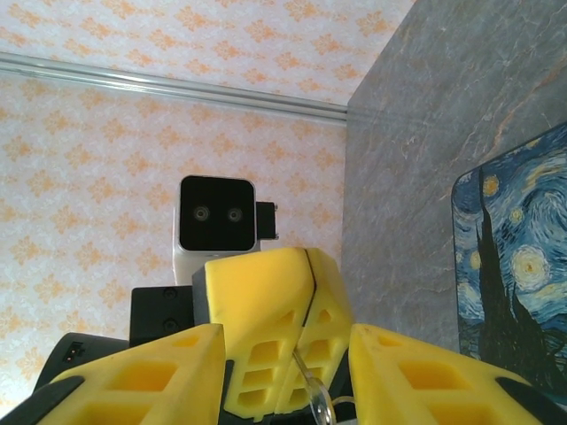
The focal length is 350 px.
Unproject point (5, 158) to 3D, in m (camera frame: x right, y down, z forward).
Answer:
(-0.607, -0.109, 0.740)

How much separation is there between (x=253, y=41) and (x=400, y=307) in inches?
21.15

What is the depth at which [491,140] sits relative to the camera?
1.048 feet

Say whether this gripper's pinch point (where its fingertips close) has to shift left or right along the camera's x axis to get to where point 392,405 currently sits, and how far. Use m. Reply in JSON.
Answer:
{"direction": "right", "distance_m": 0.018}

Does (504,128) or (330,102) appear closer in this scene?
(504,128)

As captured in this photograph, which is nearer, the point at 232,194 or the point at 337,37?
the point at 232,194

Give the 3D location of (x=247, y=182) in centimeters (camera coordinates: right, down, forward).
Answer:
(-2.2, -1.5, 19.7)

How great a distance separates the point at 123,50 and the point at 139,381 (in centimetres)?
80.1

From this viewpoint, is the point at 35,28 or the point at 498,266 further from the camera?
the point at 35,28

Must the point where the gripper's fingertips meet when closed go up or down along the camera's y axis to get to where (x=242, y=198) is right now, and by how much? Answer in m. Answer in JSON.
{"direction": "up", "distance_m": 0.041}

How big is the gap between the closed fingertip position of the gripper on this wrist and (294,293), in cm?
1.2

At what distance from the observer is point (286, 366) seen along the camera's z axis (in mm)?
110

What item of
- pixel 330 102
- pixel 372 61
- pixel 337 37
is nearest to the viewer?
pixel 337 37

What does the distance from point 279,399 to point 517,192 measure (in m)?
0.164

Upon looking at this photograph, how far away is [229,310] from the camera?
0.338 ft

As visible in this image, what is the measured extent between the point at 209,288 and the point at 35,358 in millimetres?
779

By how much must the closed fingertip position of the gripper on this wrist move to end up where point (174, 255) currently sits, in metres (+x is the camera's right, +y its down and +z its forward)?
(-0.060, -0.011, 0.091)

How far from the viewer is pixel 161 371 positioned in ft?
0.235

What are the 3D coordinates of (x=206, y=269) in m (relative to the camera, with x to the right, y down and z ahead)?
(-0.027, 0.020, 0.115)

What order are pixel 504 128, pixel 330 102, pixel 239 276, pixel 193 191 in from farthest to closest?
pixel 330 102 → pixel 504 128 → pixel 193 191 → pixel 239 276

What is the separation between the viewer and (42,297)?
2.287 feet

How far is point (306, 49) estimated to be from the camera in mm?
664

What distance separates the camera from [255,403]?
0.117m

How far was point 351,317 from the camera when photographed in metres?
0.112

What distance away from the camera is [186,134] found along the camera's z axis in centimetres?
80.6

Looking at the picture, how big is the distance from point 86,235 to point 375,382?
796 mm

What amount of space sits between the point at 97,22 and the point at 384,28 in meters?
0.525
